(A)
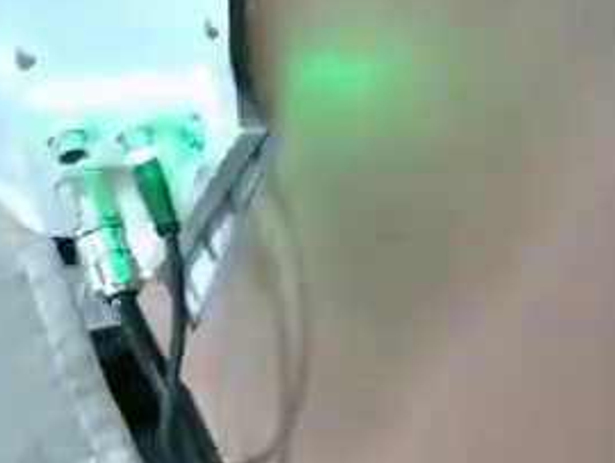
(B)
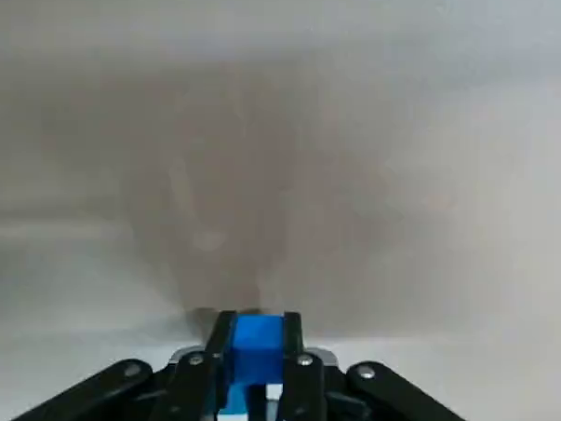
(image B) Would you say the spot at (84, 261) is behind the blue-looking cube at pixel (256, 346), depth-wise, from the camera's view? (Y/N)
Y
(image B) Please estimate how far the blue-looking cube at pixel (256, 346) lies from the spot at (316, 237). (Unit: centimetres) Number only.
5.3
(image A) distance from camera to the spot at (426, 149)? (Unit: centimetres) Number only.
32.4
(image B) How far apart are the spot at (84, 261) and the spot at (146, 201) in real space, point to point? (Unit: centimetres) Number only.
4.1
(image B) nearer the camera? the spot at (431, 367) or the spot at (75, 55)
spot at (75, 55)
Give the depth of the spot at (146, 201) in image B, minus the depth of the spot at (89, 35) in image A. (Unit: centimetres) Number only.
-23.2
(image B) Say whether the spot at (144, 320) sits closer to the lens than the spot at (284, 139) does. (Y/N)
N
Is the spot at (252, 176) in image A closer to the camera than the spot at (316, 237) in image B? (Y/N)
N
